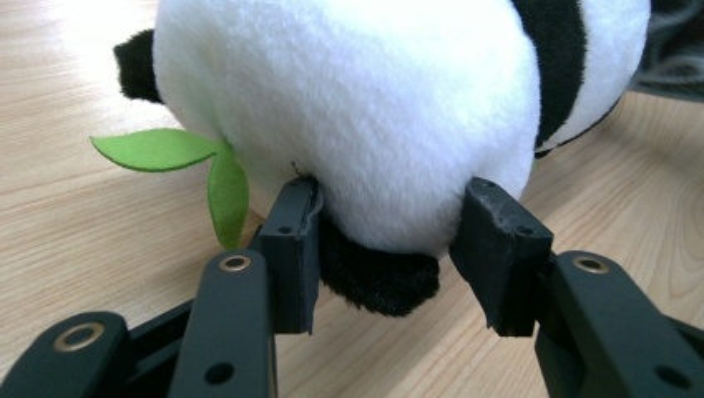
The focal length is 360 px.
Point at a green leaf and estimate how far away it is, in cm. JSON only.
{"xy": [228, 193], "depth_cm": 10.8}
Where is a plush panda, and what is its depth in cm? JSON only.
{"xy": [392, 97], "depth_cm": 9.4}
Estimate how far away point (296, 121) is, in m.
0.099
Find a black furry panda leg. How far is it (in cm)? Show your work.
Position in the image: (384, 281)
Endpoints: (360, 305), (380, 252)
Span in the image = √((380 − 360)² + (305 − 252)²) = 57 px
Actual span ≈ 1.7 cm
Distance from the camera = focal length × actual span / span in the image = 360 × 1.7 / 57 = 10.7 cm
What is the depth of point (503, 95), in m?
0.103
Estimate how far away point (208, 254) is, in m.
0.148
